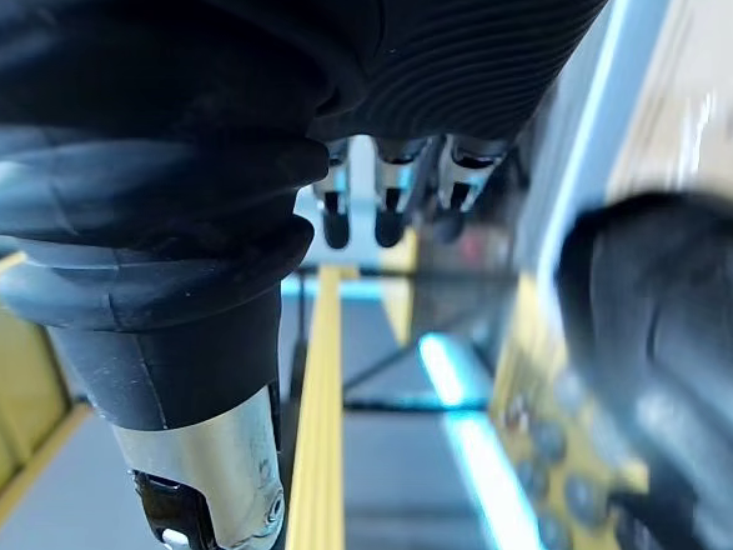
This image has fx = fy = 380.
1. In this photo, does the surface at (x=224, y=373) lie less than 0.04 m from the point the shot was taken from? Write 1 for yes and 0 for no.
0
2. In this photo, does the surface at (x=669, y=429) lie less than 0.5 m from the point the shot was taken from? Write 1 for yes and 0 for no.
1
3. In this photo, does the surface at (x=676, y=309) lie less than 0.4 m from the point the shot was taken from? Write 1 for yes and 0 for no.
1
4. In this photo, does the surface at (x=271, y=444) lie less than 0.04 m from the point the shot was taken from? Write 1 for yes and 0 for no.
0
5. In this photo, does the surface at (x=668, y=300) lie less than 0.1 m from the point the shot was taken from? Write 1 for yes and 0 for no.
0
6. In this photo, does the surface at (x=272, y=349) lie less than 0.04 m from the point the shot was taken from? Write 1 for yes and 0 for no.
0
